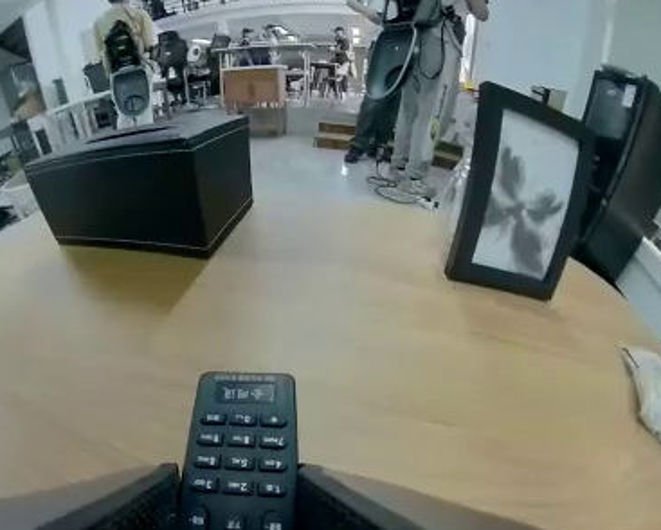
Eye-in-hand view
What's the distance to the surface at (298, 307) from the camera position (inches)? Maybe 7.1 in.
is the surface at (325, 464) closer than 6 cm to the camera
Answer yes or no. No.
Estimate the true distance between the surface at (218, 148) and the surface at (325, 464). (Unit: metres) Close to 0.225 m.
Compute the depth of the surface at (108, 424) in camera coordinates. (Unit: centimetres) Roughly 8.8 cm.
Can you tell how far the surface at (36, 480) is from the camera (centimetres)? I'd say 5.1 cm.
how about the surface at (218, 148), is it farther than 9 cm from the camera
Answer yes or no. Yes.
